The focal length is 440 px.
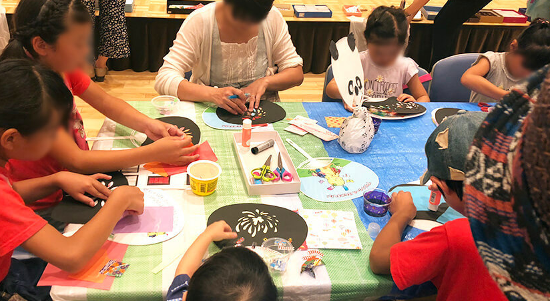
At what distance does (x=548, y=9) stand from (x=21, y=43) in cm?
367

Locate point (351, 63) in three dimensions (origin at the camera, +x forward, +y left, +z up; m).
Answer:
(1.70, -0.30, 0.34)

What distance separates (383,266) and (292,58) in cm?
141

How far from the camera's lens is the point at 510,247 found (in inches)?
18.3

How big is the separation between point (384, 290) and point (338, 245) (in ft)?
0.57

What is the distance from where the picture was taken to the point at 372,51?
2.39 m

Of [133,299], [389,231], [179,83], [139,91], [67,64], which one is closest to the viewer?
[133,299]

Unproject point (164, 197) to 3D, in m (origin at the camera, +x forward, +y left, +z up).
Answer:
(1.40, 0.36, -0.15)

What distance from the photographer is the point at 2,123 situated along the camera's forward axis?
1049 mm

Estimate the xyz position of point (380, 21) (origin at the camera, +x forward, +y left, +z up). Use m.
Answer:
(2.29, -0.55, 0.67)

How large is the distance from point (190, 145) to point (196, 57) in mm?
698

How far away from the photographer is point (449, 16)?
3.69m

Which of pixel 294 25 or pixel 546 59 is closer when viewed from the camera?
pixel 546 59

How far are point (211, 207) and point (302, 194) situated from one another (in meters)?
0.31

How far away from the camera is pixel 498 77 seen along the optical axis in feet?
8.03

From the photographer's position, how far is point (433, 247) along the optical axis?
1.15m

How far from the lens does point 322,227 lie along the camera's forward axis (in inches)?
52.9

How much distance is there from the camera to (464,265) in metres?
1.13

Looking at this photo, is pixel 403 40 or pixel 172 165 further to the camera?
pixel 403 40

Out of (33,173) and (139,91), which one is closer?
(33,173)

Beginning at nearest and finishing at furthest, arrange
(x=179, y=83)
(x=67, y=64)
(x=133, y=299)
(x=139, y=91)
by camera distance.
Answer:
(x=133, y=299) → (x=67, y=64) → (x=179, y=83) → (x=139, y=91)

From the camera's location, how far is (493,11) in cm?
449

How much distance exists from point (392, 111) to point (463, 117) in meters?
0.99
